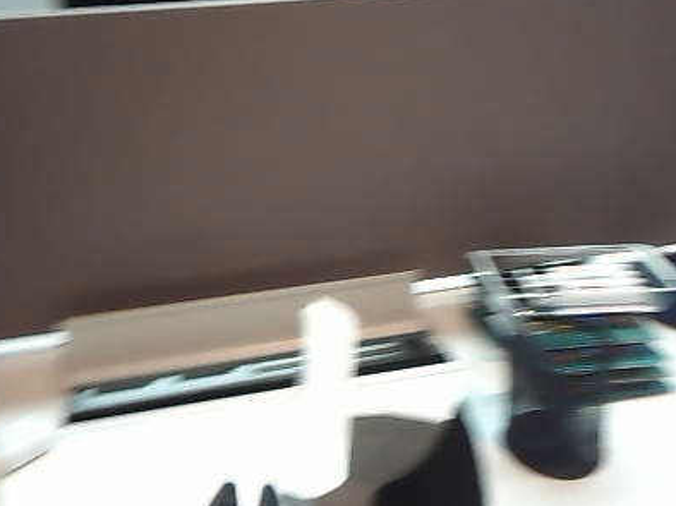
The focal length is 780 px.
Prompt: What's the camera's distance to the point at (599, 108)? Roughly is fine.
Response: 0.85 m

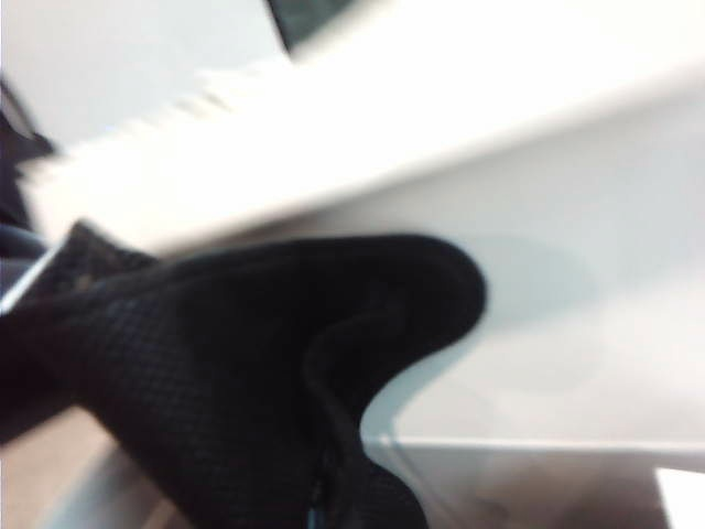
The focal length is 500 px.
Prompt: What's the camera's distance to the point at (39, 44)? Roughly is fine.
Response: 0.99 m

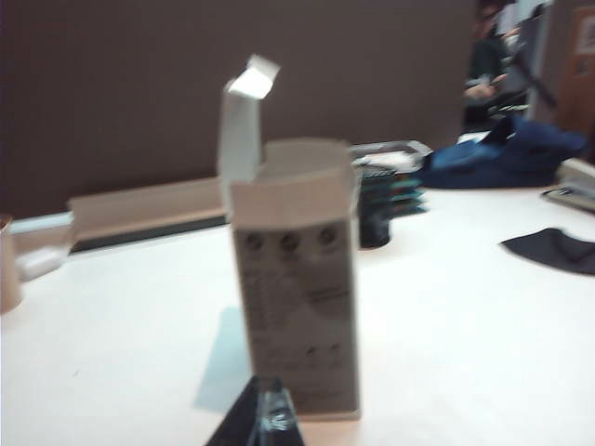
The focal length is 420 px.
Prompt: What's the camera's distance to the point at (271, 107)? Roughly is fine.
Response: 0.77 m

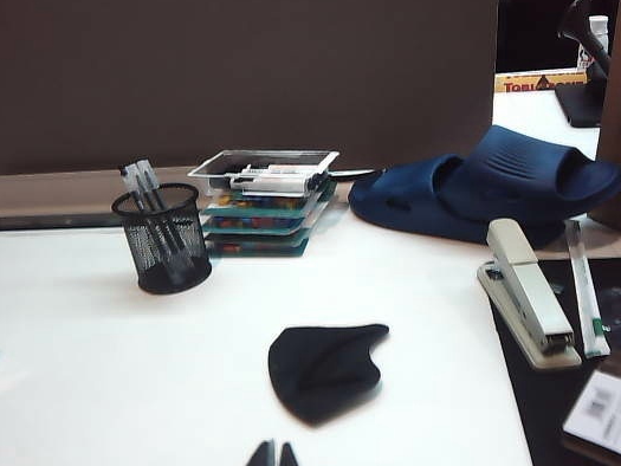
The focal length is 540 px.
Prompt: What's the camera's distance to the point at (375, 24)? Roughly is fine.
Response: 0.72 m

